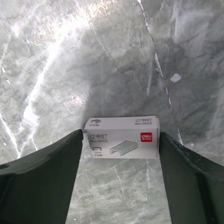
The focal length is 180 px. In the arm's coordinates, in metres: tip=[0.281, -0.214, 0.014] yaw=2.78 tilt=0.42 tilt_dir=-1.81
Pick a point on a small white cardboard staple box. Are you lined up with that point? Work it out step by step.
Small white cardboard staple box: at (121, 123)
Spot straight below the gripper: (120, 134)
Gap right in the picture ≈ 0.003 m
Gap up in the picture ≈ 0.016 m
Picture right, in the arm's axes = (cos(yaw), sin(yaw)) = (cos(2.78), sin(2.78)) = (-0.935, 0.354)
Picture up, in the arm's axes = (-sin(yaw), cos(yaw)) = (-0.354, -0.935)
Move = gap right * picture right + gap up * picture up = 0.003 * (-0.935, 0.354) + 0.016 * (-0.354, -0.935) = (-0.008, -0.014) m
Goal = tip + move = (0.281, -0.214) + (-0.008, -0.014) = (0.273, -0.228) m
Length of the move = sqrt((-0.008)^2 + (-0.014)^2) = 0.016 m
Lined up (within 0.02 m)? 0.016 < 0.02, so yes
